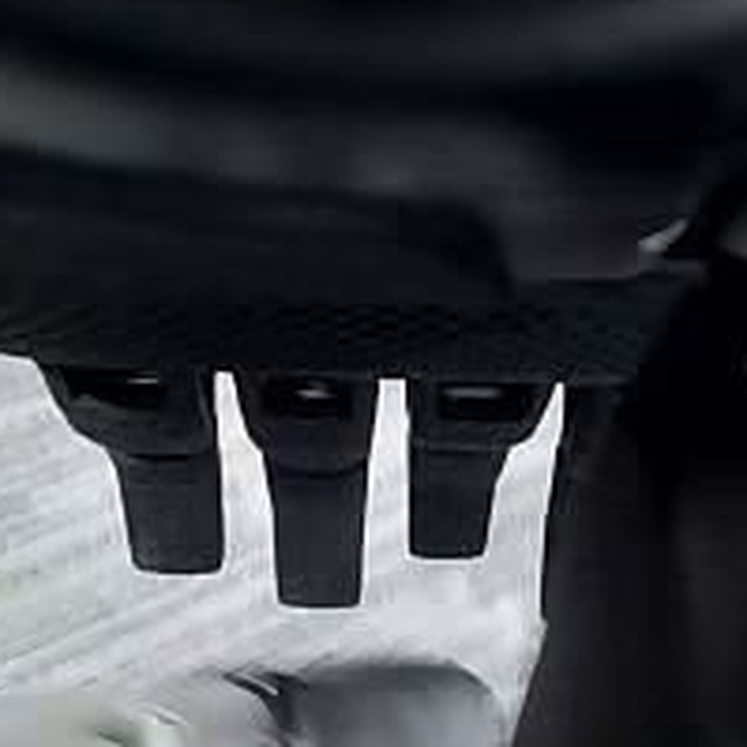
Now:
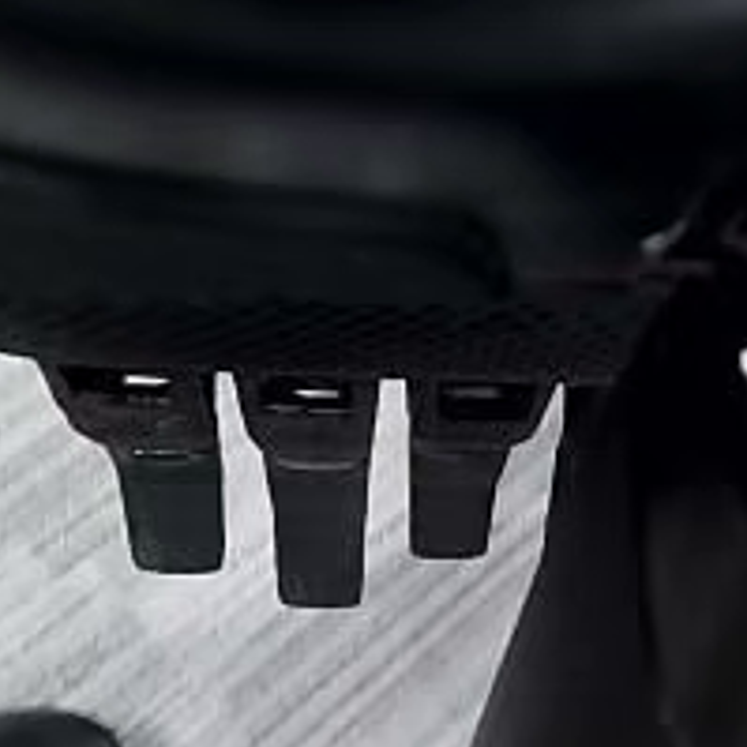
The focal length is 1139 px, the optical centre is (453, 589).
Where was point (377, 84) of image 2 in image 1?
on the gripper
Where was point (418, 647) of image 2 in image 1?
out of view
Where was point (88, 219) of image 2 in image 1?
on the gripper
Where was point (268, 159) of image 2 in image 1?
on the gripper
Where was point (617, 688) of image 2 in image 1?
on the gripper
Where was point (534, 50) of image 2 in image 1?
on the gripper
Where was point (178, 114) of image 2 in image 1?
on the gripper
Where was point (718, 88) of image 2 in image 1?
on the gripper
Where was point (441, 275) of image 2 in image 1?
on the gripper
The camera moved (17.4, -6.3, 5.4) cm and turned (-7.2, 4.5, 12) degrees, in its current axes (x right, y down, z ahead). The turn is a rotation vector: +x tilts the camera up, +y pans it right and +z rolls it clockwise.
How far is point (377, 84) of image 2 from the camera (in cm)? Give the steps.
In image 1: it moves with the camera, so can't triangulate
Depth ≈ 5.5 cm
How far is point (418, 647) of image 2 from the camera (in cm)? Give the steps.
In image 1: out of view, so can't triangulate
Depth ≈ 67.9 cm
